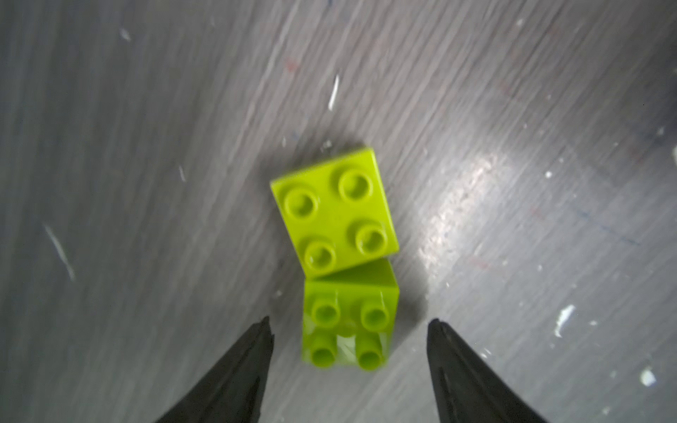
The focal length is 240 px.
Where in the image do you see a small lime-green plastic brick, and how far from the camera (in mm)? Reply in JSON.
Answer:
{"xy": [352, 285], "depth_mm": 76}

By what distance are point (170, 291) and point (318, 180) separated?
82 millimetres

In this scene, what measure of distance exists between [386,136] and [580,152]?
7.2cm

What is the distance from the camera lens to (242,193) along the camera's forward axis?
88 millimetres

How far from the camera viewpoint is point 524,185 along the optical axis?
3.52 inches

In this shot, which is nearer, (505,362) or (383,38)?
(383,38)

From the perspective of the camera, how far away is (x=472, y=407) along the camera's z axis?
0.061m

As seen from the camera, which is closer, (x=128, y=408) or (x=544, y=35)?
(x=544, y=35)

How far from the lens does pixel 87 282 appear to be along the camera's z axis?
0.097 metres

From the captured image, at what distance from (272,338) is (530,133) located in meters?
0.126

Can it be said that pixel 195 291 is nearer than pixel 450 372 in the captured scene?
No

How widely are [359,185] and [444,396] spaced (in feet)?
0.213

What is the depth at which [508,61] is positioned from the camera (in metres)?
0.078

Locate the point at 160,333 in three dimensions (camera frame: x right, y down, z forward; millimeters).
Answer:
(-81, 53, 104)

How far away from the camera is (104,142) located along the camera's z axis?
8.3 centimetres

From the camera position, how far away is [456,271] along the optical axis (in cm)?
9.8

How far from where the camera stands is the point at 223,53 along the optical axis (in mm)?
76

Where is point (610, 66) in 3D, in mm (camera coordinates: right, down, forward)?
(89, -43, 79)
